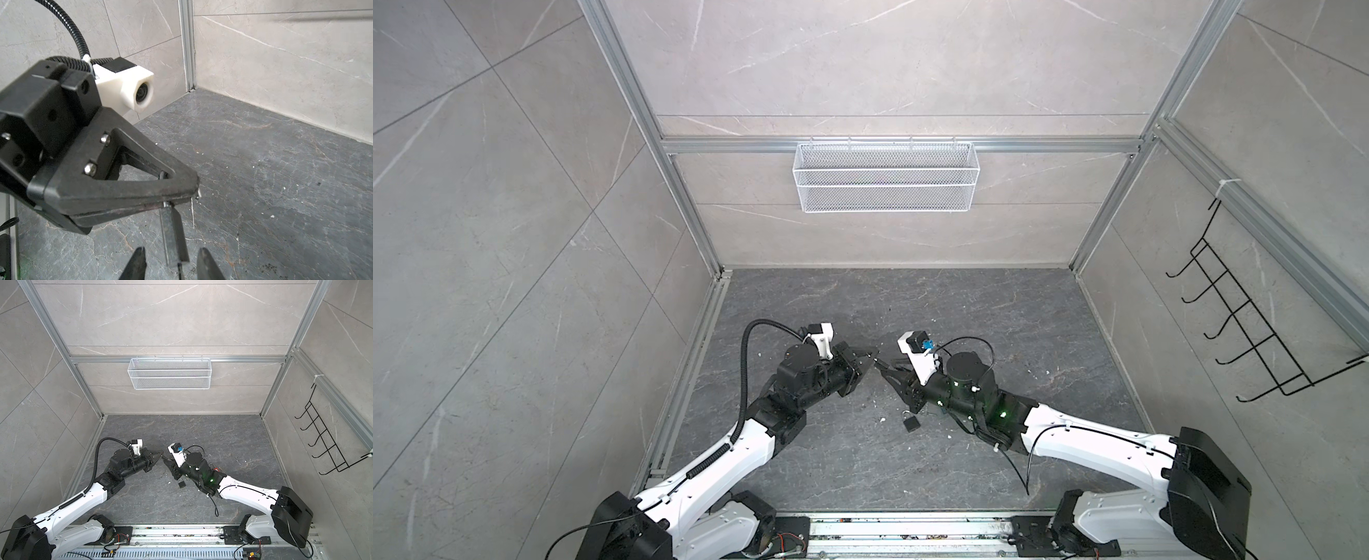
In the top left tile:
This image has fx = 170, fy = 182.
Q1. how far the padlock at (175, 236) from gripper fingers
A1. 10 millimeters.

